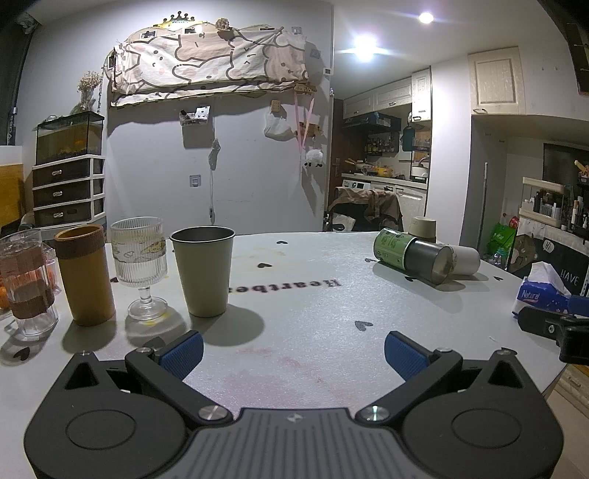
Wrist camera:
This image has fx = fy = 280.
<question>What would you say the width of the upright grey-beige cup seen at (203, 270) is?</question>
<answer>64mm</answer>
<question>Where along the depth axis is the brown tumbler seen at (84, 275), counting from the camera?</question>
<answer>261mm</answer>
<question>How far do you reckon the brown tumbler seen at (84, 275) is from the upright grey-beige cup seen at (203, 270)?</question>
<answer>154mm</answer>
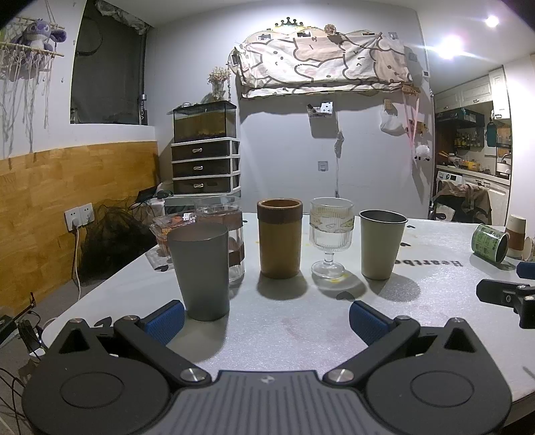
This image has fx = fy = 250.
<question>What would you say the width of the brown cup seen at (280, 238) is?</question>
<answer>68mm</answer>
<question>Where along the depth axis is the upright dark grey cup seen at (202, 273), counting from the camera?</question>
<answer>276mm</answer>
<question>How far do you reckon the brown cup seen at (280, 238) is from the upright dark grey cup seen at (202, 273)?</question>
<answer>145mm</answer>
